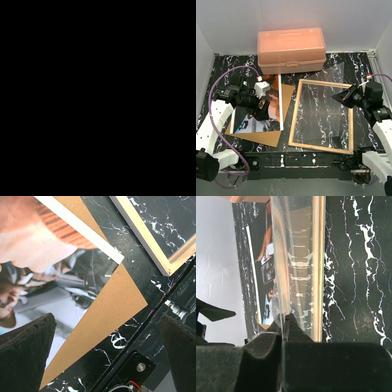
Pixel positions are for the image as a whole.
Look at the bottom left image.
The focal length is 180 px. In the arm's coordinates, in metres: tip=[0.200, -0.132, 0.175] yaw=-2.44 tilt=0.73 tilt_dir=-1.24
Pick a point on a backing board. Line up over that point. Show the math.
Backing board: at (103, 318)
Spot straight below the gripper: (79, 287)
Offset right in the image ≈ 0.041 m
Offset up in the image ≈ -0.058 m
Image right, in the arm's axes = (cos(yaw), sin(yaw)) = (cos(-2.44), sin(-2.44)) = (-0.764, -0.645)
Image up, in the arm's axes = (-sin(yaw), cos(yaw)) = (0.645, -0.764)
Move = offset right * image right + offset up * image up = 0.041 * (-0.764, -0.645) + (-0.058) * (0.645, -0.764) = (-0.069, 0.018) m
Goal = tip + move = (0.200, -0.132) + (-0.069, 0.018) = (0.131, -0.114) m
Length of the move = sqrt((-0.069)^2 + 0.018^2) = 0.071 m
Lined up before moving (within 0.02 m)? 0.071 >= 0.02, so no
